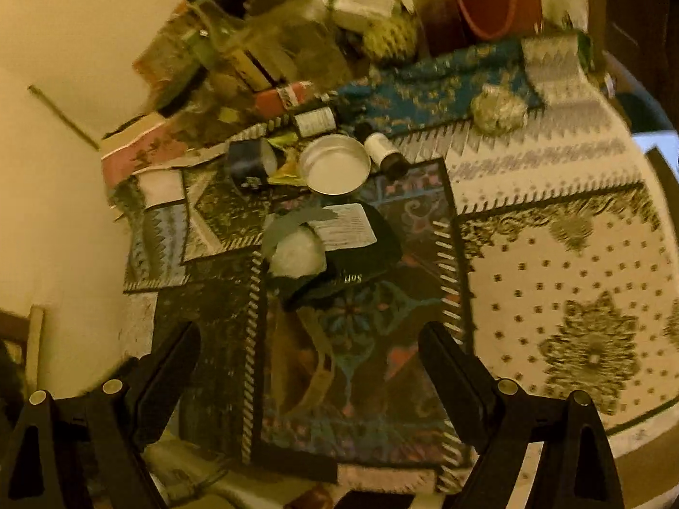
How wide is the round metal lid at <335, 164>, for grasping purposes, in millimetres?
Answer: Around 75 millimetres, I'd say.
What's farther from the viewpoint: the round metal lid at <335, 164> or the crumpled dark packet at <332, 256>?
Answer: It would be the round metal lid.
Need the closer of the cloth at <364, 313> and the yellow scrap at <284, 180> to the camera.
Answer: It's the cloth.
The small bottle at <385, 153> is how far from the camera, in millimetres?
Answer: Roughly 269 millimetres from the viewpoint.
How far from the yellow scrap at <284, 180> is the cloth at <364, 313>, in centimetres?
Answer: I get 17.3 centimetres.
